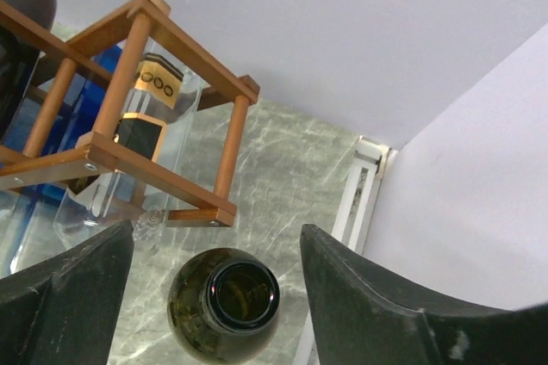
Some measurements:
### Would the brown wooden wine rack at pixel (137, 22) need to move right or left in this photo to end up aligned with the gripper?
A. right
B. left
A

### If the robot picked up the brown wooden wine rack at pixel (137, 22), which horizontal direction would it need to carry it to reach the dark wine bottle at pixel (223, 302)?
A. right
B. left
A

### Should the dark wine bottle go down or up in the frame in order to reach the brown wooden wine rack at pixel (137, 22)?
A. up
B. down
A

